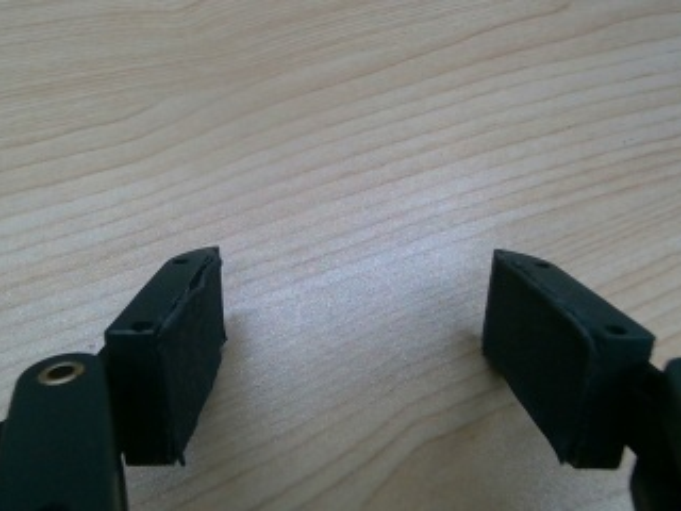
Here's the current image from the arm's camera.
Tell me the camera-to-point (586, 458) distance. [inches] 2.8
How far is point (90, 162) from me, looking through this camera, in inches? 5.2
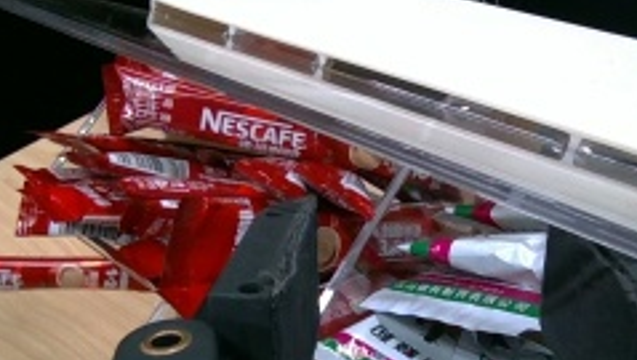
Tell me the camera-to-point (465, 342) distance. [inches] 6.9
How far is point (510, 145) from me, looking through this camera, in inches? 6.3
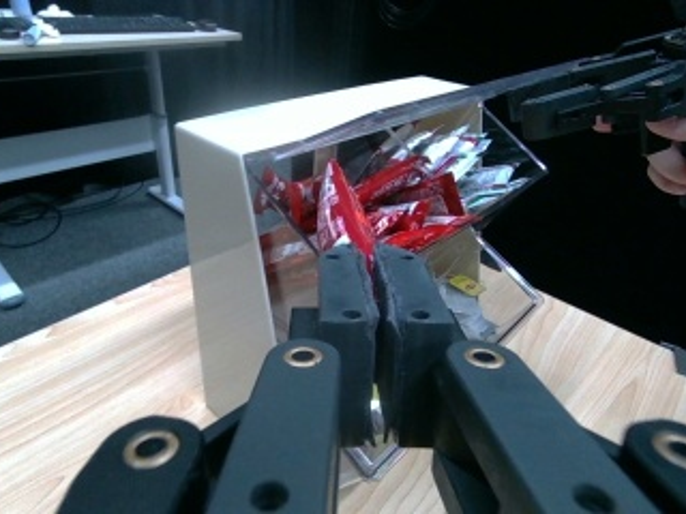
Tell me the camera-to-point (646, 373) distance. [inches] 19.7
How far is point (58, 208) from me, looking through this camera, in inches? 75.6
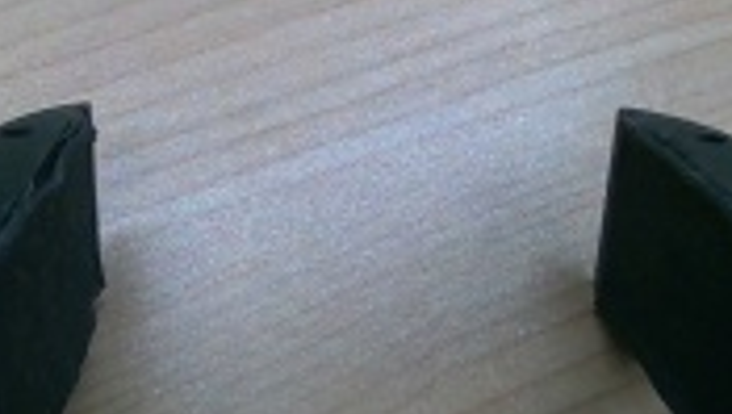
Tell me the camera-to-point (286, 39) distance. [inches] 4.9
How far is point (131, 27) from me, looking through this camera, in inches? 4.9
